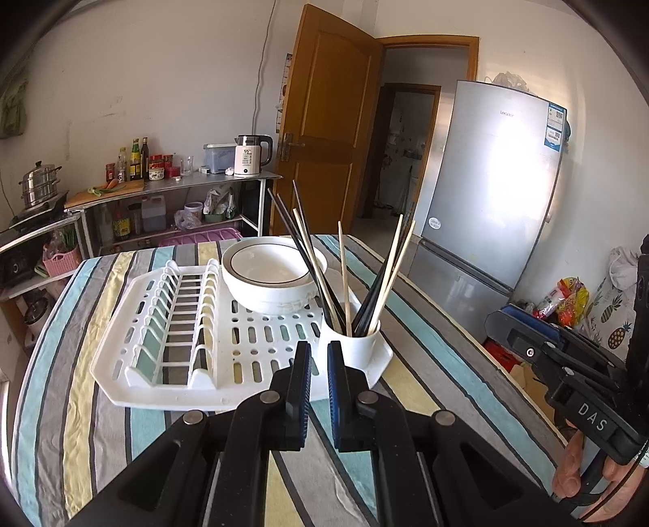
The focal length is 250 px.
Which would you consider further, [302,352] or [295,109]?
[295,109]

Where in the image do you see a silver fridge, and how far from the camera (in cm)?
[486, 202], 76.5 cm

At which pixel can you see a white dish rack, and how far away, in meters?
[170, 376], 0.242 meters

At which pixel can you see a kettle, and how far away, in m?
(249,156), 1.154 m

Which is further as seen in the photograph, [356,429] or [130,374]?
[130,374]

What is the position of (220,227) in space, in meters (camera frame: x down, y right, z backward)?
(-0.376, -0.673, -1.544)

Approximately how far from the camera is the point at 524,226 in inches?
26.16

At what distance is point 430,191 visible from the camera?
8.477 ft

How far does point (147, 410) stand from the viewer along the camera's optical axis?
0.196 meters

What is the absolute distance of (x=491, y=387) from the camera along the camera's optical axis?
29.2 cm

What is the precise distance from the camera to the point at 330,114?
137.9 cm

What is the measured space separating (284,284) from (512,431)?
0.381m

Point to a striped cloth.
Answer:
(74, 384)

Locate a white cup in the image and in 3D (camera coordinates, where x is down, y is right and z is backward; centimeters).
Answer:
[352, 342], at (6.2, 3.3, -25.8)

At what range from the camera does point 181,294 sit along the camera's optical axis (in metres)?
0.365

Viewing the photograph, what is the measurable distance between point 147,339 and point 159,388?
7.5cm

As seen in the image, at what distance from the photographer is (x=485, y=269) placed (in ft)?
2.740

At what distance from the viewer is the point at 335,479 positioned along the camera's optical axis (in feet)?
0.596

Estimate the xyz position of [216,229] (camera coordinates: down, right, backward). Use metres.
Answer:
(-0.362, -0.696, -1.528)

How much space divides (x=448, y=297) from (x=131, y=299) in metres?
1.101

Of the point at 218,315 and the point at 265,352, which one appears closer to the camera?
the point at 265,352

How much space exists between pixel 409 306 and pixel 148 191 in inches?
45.15
